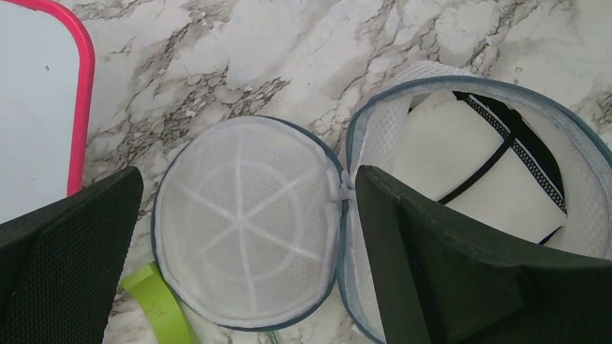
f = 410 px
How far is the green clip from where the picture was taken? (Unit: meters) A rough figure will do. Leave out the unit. 0.31
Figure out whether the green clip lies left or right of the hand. left
